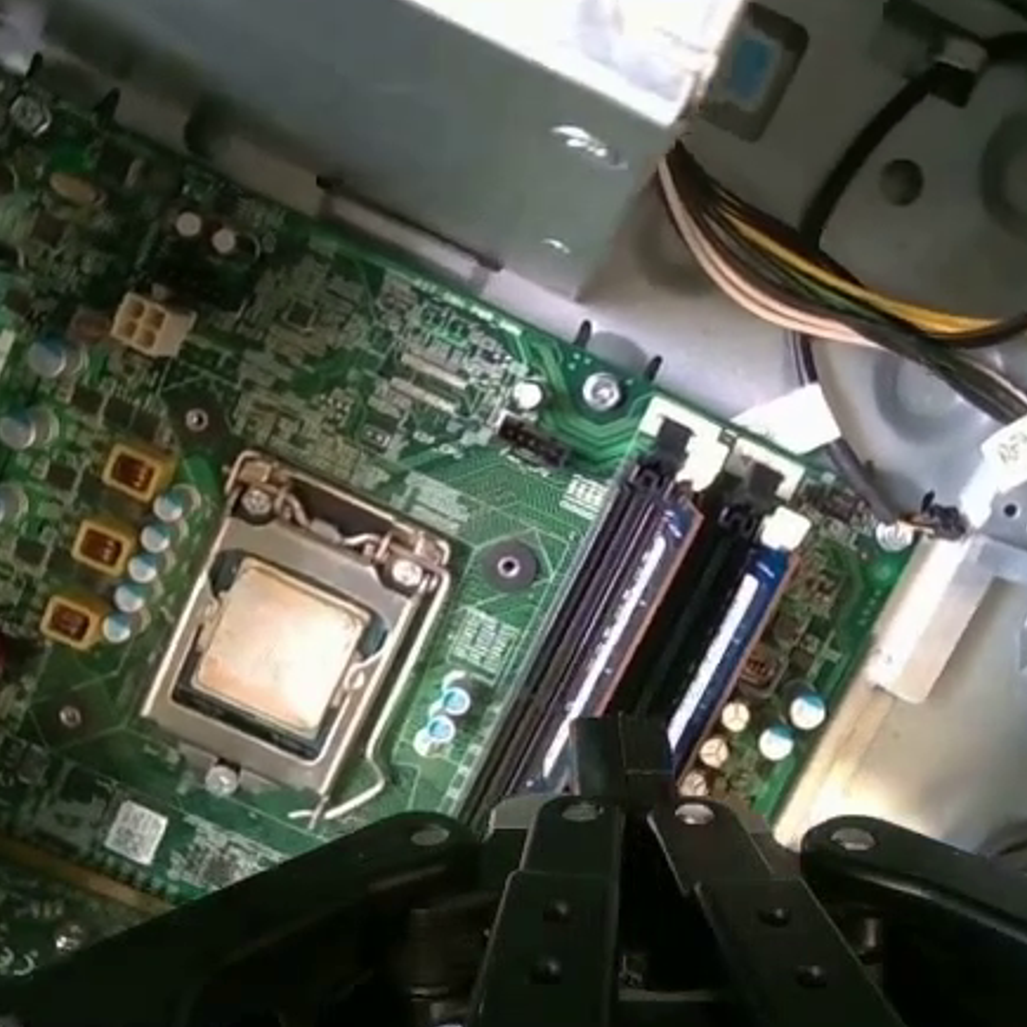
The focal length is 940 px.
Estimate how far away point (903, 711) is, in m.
0.23
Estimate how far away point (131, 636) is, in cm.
20.6
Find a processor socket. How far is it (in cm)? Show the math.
Pixel: (319, 589)
Edges: (239, 769), (355, 498)
Size in pixels = sqrt((355 - 239)^2 + (769 - 498)^2) = 295 px
True size: about 6.7 cm
Distance from the camera = focal length * true size / size in pixels = 940 * 6.7 / 295 = 21.3 cm
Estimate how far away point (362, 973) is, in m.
0.10
